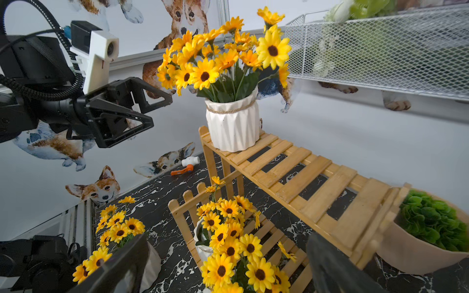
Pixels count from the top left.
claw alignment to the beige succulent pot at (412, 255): Right 0.347 m; down 0.218 m.
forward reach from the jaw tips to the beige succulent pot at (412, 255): 0.132 m.
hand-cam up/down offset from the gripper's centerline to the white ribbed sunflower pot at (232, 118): Up 0.015 m.
